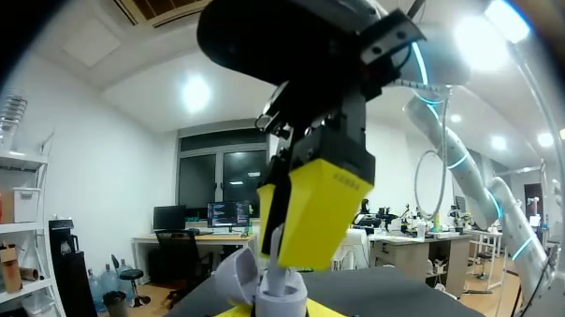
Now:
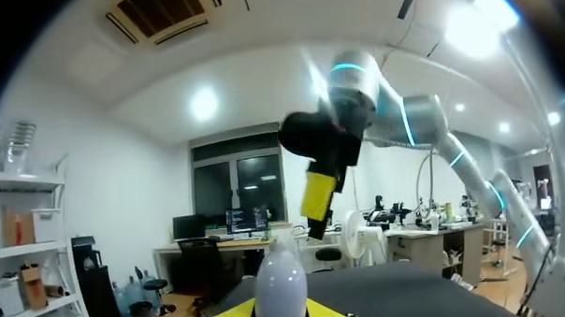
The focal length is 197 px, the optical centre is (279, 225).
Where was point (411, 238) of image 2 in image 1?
[395, 245]
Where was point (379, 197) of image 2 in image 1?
[365, 201]
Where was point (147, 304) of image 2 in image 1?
[121, 294]
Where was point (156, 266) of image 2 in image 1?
[134, 256]
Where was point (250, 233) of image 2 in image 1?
[230, 228]
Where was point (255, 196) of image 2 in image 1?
[239, 191]
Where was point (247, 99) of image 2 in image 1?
[240, 91]
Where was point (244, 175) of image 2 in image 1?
[230, 169]
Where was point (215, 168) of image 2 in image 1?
[201, 160]
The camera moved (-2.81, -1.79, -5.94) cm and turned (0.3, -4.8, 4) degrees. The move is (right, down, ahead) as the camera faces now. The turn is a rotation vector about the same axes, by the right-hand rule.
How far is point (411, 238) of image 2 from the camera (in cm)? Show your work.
Same point in image 1: (395, 245)
Lens distortion: too large to triangulate
Depth: about 132.4 cm
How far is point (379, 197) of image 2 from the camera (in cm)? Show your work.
Same point in image 1: (365, 201)
Lens distortion: too large to triangulate
Depth: about 192.5 cm
